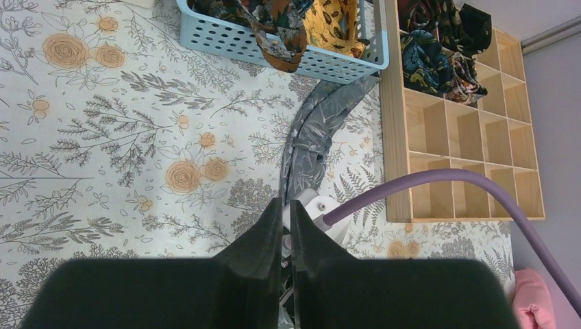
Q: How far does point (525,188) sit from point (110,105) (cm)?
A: ~83.1 centimetres
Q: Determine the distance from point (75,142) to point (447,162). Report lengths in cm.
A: ~55.2 centimetres
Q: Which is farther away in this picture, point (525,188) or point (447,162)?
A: Point (525,188)
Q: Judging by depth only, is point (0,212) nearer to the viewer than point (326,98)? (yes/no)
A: Yes
